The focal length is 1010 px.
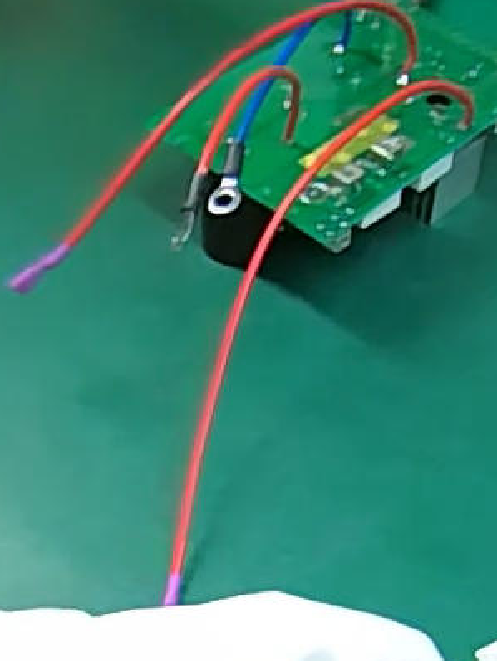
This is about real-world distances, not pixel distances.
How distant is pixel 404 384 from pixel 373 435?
3.2 cm

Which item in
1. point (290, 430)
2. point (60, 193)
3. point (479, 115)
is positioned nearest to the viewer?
point (290, 430)

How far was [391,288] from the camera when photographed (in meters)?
0.470

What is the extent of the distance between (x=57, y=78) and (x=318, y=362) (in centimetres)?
26.8

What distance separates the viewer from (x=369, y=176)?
432 mm

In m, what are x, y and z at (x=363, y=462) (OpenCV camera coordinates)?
(0.046, 0.053, 0.398)

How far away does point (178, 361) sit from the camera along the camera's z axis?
441 mm

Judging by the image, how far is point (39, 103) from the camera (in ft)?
1.932

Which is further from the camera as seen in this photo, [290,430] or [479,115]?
[479,115]

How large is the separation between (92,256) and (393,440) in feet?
0.559

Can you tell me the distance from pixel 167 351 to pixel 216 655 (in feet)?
0.646

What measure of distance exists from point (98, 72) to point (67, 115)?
0.138 feet

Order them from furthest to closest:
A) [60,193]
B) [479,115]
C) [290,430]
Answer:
[60,193] > [479,115] > [290,430]

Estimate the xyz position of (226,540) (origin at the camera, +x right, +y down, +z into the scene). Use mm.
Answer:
(-8, 79, 372)

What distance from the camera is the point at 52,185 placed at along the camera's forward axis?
1.756 feet

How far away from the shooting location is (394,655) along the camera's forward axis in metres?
0.266

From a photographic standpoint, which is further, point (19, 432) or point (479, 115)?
point (479, 115)

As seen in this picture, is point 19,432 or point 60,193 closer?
point 19,432

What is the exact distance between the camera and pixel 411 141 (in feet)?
1.479

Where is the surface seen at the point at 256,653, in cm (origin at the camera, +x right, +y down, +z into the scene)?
(0.2, 8.8, 26.5)

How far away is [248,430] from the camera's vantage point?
41.0 cm

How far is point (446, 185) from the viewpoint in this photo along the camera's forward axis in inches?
19.47
